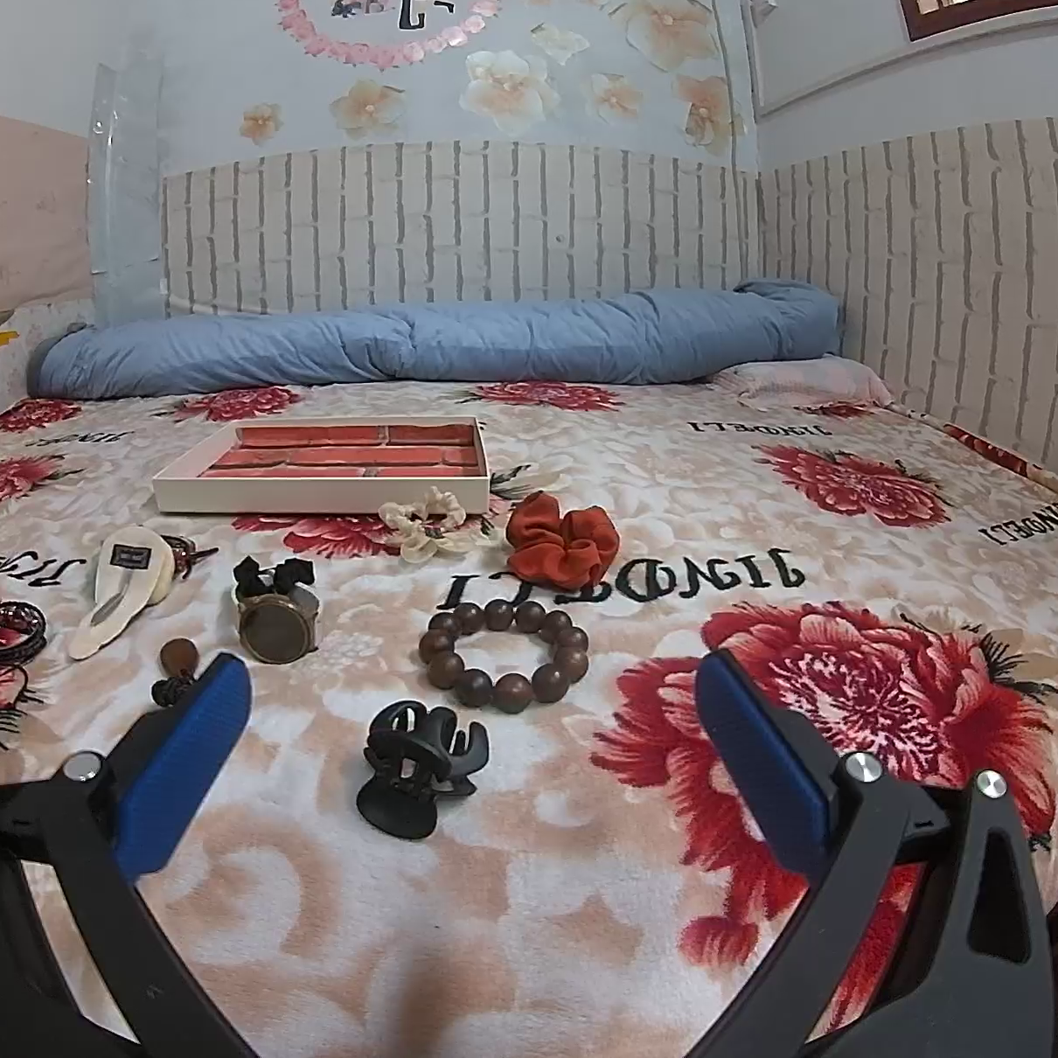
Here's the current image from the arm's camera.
true width of the orange scrunchie: 0.079 m
the flowered blanket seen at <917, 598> depth: 0.303 m
depth of the shallow brick-lined tray: 0.608 m
spatial distance the flowered blanket seen at <917, 598> to the orange scrunchie seen at <567, 550>: 0.288 m
the orange scrunchie camera range: 0.376 m
